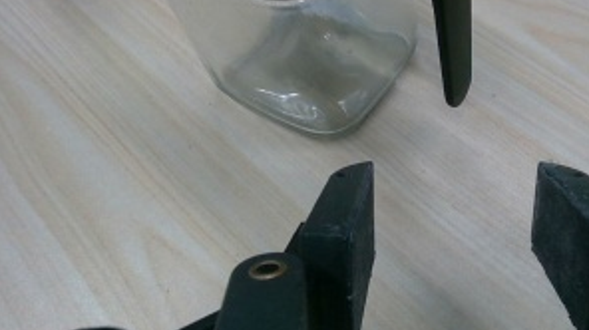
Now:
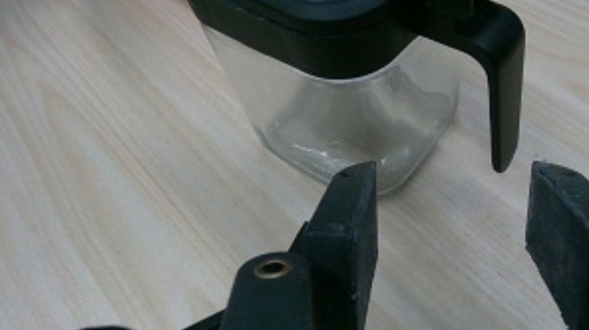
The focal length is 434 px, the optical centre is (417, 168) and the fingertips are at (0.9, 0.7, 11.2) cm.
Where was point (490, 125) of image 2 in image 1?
[441, 60]
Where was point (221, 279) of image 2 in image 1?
[176, 218]
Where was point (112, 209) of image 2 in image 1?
[60, 154]
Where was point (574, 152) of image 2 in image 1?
[530, 91]
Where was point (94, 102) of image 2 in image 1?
[38, 48]
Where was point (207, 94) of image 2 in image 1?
[160, 40]
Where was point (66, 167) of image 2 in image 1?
[9, 113]
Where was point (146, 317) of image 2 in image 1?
[98, 256]
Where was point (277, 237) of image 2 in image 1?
[233, 177]
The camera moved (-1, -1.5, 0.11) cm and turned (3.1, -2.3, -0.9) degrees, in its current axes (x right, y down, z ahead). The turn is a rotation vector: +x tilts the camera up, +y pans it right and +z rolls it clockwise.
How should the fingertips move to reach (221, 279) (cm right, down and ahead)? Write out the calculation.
Same point in image 1: (176, 218)
Lens distortion: small
Corrected for the turn = (176, 218) rotated by (-3.1, 2.3, 0.9) degrees = (196, 237)
Disparity in y = 237 - 279 = -42 px
Pixels from centre = 237 - 168 = 69 px
Depth = (focal length * move down - pixels from centre * move ahead) / disparity = (434 * (-1.5) - 69 * 0.11) / (-42) = (-651 - 7.59) / (-42) = -658.59 / (-42) = 15.7 cm
Right of the camera = (x - centre x) * depth / focal length = (221 - 417) * 15.7 / 434 = -7.1 cm
Down from the camera = (y - centre y) * depth / focal length = (279 - 168) * 15.7 / 434 = 4.0 cm
From the fingertips = (right, down, depth) - fingertips = (-7.1, 4.0, 15.7) - (0.9, 0.7, 11.2) = (-8.0, 3.3, 4.5) cm
Between the fingers? no
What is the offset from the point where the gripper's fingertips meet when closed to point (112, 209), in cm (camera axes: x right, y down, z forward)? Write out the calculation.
Same point in image 1: (60, 154)
Lens distortion: small
Corrected for the turn = (60, 154) rotated by (-3.1, 2.3, 0.9) degrees = (89, 172)
Disparity in y = 172 - 209 = -37 px
Pixels from centre = 172 - 168 = 4 px
Depth = (focal length * move down - pixels from centre * move ahead) / disparity = (434 * (-1.5) - 4 * 0.11) / (-37) = (-651 - 0.44) / (-37) = -651.44 / (-37) = 17.6 cm
Right of the camera = (x - centre x) * depth / focal length = (112 - 417) * 17.6 / 434 = -12.4 cm
Down from the camera = (y - centre y) * depth / focal length = (209 - 168) * 17.6 / 434 = 1.7 cm
From the fingertips = (right, down, depth) - fingertips = (-12.4, 1.7, 17.6) - (0.9, 0.7, 11.2) = (-13.3, 1.0, 6.4) cm
Between the fingers? no
